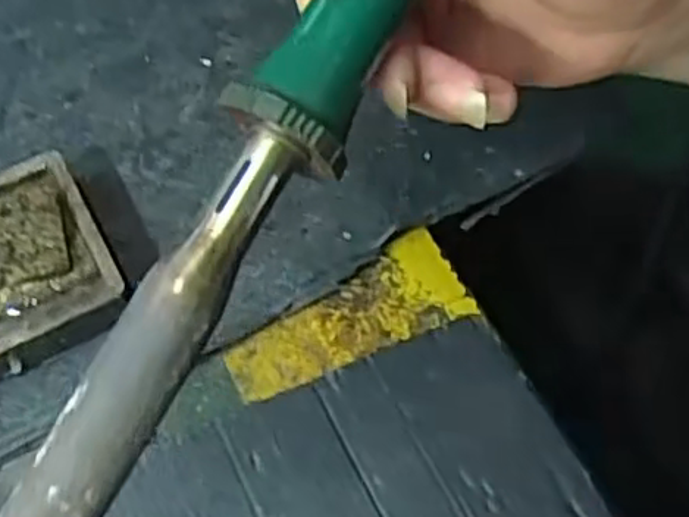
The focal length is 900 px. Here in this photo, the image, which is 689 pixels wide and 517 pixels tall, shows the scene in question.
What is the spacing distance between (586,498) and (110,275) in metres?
0.17

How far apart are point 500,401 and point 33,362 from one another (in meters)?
0.16

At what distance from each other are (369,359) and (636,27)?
0.14 m

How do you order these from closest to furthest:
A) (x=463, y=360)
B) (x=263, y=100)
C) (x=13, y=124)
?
(x=263, y=100) < (x=463, y=360) < (x=13, y=124)

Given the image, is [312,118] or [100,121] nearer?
[312,118]

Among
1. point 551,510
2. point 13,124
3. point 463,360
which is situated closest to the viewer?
point 551,510

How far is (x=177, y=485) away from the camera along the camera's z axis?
28.7 centimetres

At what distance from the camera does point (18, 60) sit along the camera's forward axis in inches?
14.99

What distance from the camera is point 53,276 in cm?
30.4

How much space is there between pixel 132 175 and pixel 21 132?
0.05 meters

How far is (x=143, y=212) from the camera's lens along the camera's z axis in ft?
1.14

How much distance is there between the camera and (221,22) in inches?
15.66

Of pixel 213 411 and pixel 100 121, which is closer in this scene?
pixel 213 411

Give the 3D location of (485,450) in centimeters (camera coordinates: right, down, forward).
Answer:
(4.5, 6.1, 29.1)

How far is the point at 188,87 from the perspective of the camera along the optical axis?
37.8 cm

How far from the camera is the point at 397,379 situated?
307 millimetres

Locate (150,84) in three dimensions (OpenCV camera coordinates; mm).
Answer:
(-82, -74, 380)

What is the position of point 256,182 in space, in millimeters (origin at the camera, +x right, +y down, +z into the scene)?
(-20, -17, 204)

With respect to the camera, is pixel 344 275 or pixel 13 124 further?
pixel 13 124

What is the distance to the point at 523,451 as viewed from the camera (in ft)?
0.95

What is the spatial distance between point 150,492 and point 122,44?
201 mm

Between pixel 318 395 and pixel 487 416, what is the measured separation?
5.6 centimetres

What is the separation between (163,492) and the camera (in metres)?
0.28
